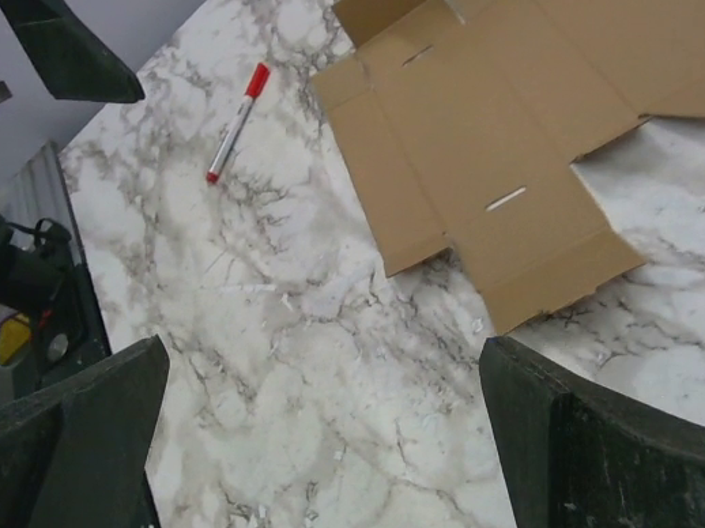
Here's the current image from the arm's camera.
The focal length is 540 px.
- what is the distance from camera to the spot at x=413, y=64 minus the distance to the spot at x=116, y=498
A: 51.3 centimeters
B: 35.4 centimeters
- B: 35.4 centimeters
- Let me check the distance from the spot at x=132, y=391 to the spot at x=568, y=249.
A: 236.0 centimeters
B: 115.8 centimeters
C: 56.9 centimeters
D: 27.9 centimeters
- D: 27.9 centimeters
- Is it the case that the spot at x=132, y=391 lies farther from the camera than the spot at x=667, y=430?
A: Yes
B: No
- A: Yes
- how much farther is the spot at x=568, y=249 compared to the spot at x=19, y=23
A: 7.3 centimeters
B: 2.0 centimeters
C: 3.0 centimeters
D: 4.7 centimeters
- A: 7.3 centimeters
